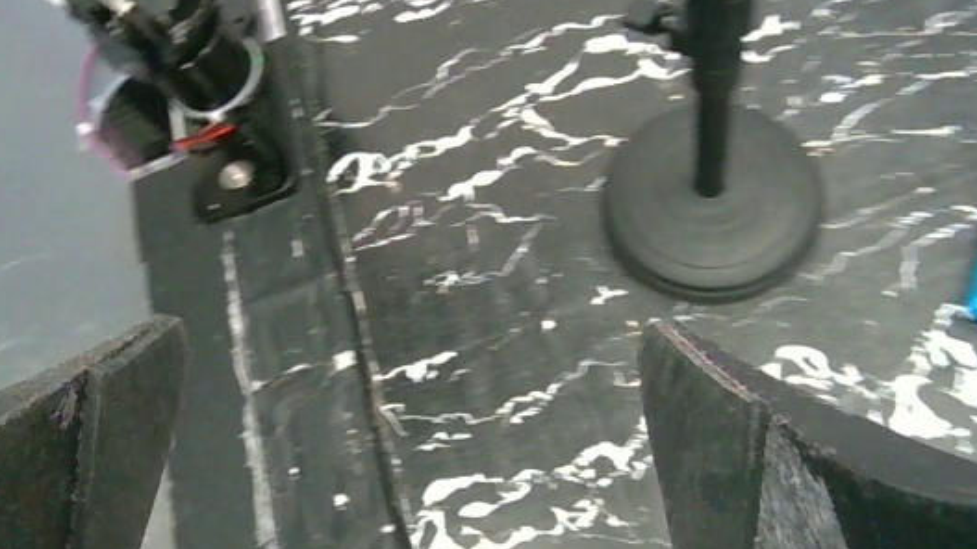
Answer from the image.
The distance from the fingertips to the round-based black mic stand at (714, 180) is two hundred eighty millimetres.
